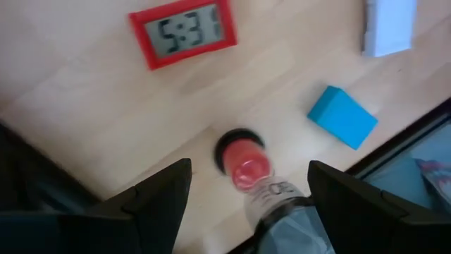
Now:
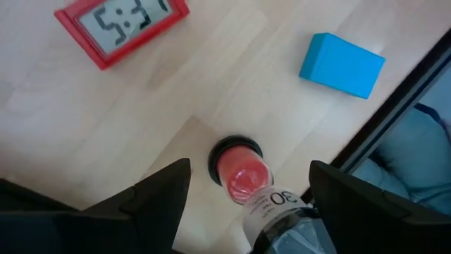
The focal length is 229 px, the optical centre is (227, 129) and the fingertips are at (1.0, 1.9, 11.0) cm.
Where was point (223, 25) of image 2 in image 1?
[258, 59]
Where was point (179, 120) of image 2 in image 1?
[197, 126]
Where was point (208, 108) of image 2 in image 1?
[224, 122]
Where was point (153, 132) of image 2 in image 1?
[173, 131]
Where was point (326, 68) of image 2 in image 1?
[331, 117]
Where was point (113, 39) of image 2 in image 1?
[167, 47]
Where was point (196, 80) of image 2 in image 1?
[222, 97]
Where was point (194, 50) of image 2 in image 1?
[228, 72]
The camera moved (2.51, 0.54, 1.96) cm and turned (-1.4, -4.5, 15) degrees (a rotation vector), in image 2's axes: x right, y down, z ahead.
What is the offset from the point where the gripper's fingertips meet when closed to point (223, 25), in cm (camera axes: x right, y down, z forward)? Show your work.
In image 1: (258, 59)
Lens distortion: small
Without the rotation = (258, 59) rotated by (1.4, 4.5, -15) degrees = (256, 44)
Shift in x = 256 - 223 = 33 px
Pixels from centre = 256 - 227 = 29 px
Depth = (focal length · move right - pixels from centre · move ahead) / shift = (229 · 2.51 - 29 · 1.96) / 33 = (574.79 - 56.84) / 33 = 517.95 / 33 = 15.7 cm
Right of the camera = (x - centre x) · depth / focal length = (223 - 227) · 15.7 / 229 = -0.3 cm
Down from the camera = (y - centre y) · depth / focal length = (25 - 129) · 15.7 / 229 = -7.1 cm
From the fingertips = (right, down, depth) - fingertips = (-0.3, -7.1, 15.7) - (1.0, 1.9, 11.0) = (-1.3, -9.0, 4.7) cm
Between the fingers? no
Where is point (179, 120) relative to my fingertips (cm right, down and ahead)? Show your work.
In image 1: (197, 126)
Lens distortion: small
Without the rotation = (197, 126) rotated by (1.4, 4.5, -15) degrees = (214, 126)
Shift in x = 214 - 179 = 35 px
Pixels from centre = 214 - 227 = -13 px
Depth = (focal length · move right - pixels from centre · move ahead) / shift = (229 · 2.51 - (-13) · 1.96) / 35 = (574.79 - (-25.48)) / 35 = 600.27 / 35 = 17.2 cm
Right of the camera = (x - centre x) · depth / focal length = (179 - 227) · 17.2 / 229 = -3.6 cm
Down from the camera = (y - centre y) · depth / focal length = (120 - 129) · 17.2 / 229 = -0.7 cm
From the fingertips = (right, down, depth) - fingertips = (-3.6, -0.7, 17.2) - (1.0, 1.9, 11.0) = (-4.6, -2.6, 6.2) cm
Between the fingers? no
